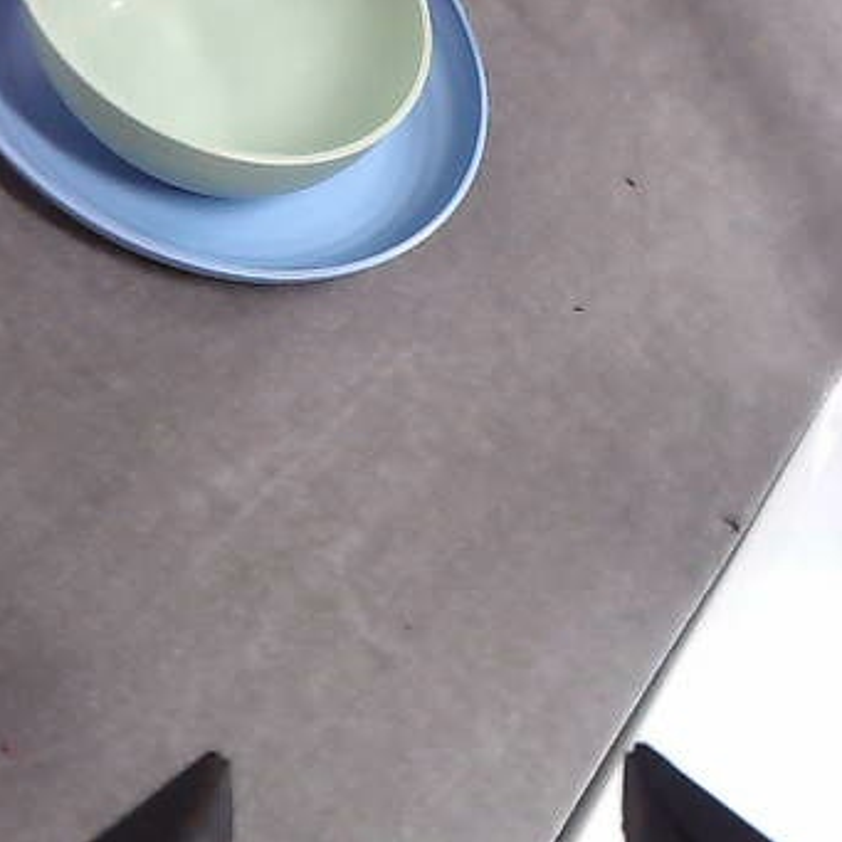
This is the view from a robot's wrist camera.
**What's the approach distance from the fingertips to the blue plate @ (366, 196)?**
33.6 cm

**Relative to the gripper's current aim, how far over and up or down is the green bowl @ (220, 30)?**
8.1 cm to the left, 9.3 cm up

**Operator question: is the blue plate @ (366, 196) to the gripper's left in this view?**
Yes

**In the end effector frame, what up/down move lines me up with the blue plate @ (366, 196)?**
3.5 cm up

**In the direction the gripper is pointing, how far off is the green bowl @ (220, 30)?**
36.2 cm

